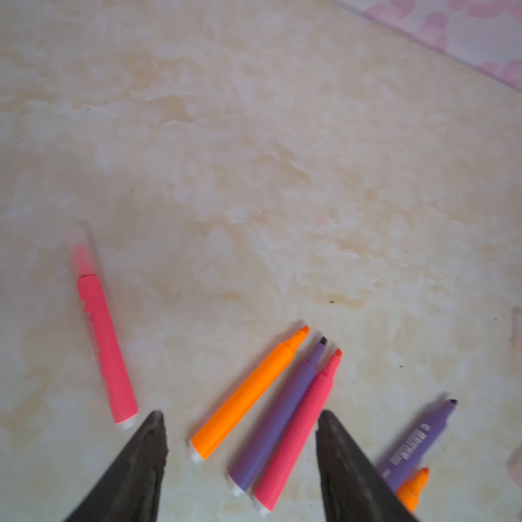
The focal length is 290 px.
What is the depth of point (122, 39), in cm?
27.6
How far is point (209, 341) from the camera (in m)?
0.23
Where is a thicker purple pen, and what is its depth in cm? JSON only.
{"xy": [251, 459], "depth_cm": 20.1}
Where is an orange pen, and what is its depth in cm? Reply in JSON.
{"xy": [245, 396], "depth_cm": 21.1}
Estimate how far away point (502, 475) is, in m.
0.26
